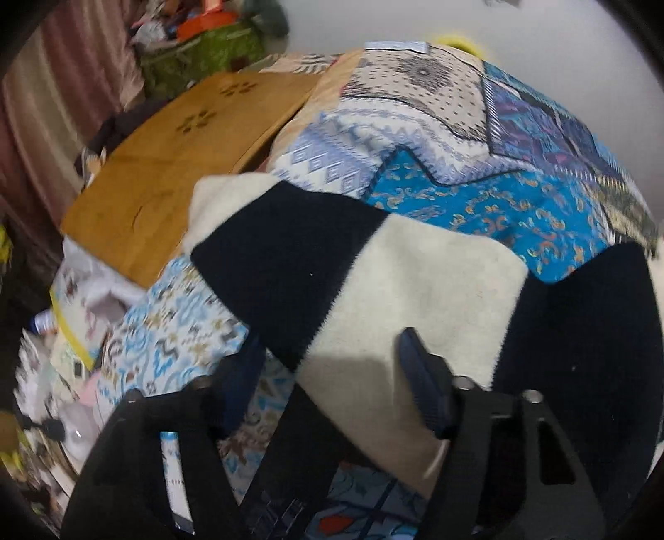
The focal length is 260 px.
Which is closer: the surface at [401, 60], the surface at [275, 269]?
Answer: the surface at [275, 269]
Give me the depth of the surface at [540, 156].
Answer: 243 millimeters
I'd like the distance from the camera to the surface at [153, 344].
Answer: 109 millimeters
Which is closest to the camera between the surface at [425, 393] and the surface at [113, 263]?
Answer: the surface at [425, 393]
